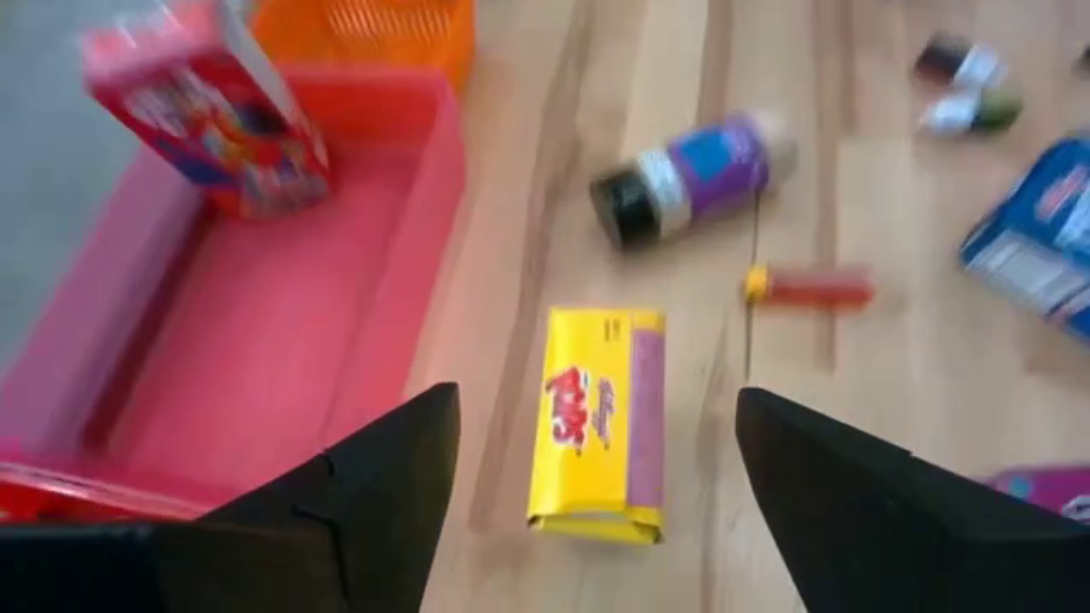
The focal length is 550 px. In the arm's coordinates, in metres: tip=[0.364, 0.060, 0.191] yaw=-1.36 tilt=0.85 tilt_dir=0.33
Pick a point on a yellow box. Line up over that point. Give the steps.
Yellow box: pixel (596, 482)
Spot straight below the gripper: (612, 472)
Error right in the picture ≈ -0.005 m
Error up in the picture ≈ -0.003 m
Picture right, in the arm's axes = (cos(yaw), sin(yaw)) = (cos(-1.36), sin(-1.36)) = (0.209, -0.978)
Picture up, in the arm's axes = (-sin(yaw), cos(yaw)) = (0.978, 0.209)
Move = error right × picture right + error up × picture up = -0.005 × (0.209, -0.978) + (-0.003) × (0.978, 0.209) = (-0.004, 0.004) m
Target = tip + move = (0.364, 0.060) + (-0.004, 0.004) = (0.360, 0.064) m
Length of the move = √((-0.004)² + 0.004²) = 0.006 m
Lined up before moving (within 0.02 m)? 0.006 < 0.02, so yes
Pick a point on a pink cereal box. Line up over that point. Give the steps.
Pink cereal box: pixel (179, 74)
Spot straight below the gripper: (612, 472)
Error right in the picture ≈ -0.207 m
Error up in the picture ≈ 0.201 m
Picture right, in the arm's axes = (cos(yaw), sin(yaw)) = (cos(-1.36), sin(-1.36)) = (0.209, -0.978)
Picture up, in the arm's axes = (-sin(yaw), cos(yaw)) = (0.978, 0.209)
Move = error right × picture right + error up × picture up = -0.207 × (0.209, -0.978) + 0.201 × (0.978, 0.209) = (0.153, 0.244) m
Target = tip + move = (0.364, 0.060) + (0.153, 0.244) = (0.517, 0.304) m
Length of the move = √(0.153² + 0.244²) = 0.288 m
Lined up before moving (within 0.02 m)? 0.288 ≥ 0.02, so no
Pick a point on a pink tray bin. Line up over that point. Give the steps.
Pink tray bin: pixel (222, 346)
Spot straight below the gripper: (612, 472)
Error right in the picture ≈ -0.241 m
Error up in the picture ≈ 0.108 m
Picture right, in the arm's axes = (cos(yaw), sin(yaw)) = (cos(-1.36), sin(-1.36)) = (0.209, -0.978)
Picture up, in the arm's axes = (-sin(yaw), cos(yaw)) = (0.978, 0.209)
Move = error right × picture right + error up × picture up = -0.241 × (0.209, -0.978) + 0.108 × (0.978, 0.209) = (0.055, 0.258) m
Target = tip + move = (0.364, 0.060) + (0.055, 0.258) = (0.419, 0.318) m
Length of the move = √(0.055² + 0.258²) = 0.264 m
Lined up before moving (within 0.02 m)? 0.264 ≥ 0.02, so no
